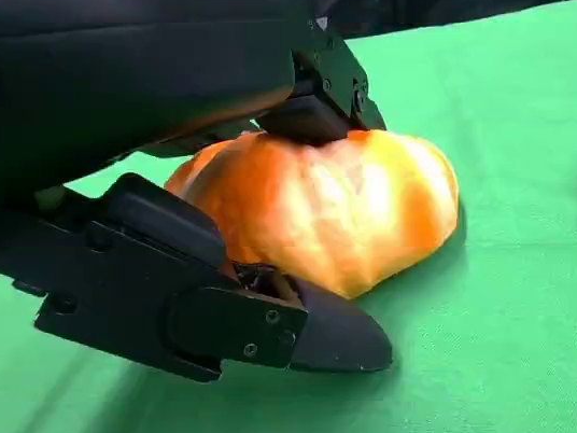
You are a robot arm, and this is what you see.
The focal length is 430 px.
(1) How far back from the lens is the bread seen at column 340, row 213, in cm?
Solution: 11.7
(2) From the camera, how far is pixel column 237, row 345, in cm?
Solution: 8.6
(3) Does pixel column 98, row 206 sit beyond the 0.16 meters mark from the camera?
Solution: No.
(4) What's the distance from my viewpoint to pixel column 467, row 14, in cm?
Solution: 67.5
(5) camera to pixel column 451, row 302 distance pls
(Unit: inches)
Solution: 4.9
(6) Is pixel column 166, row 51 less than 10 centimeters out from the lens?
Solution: Yes.
